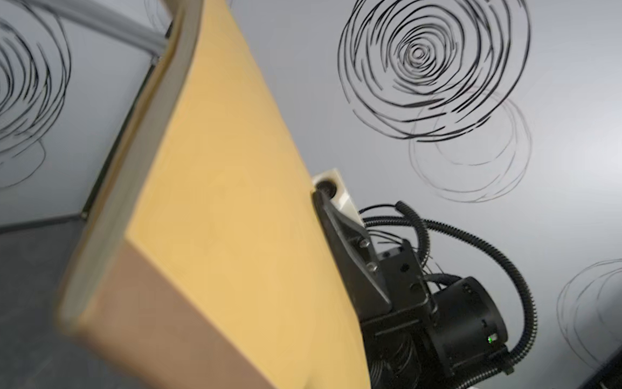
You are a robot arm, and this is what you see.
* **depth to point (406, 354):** 272 mm
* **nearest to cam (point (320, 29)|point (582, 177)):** point (582, 177)
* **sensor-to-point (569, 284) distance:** 625 mm
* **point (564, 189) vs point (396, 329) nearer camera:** point (396, 329)
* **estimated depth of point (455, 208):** 667 mm
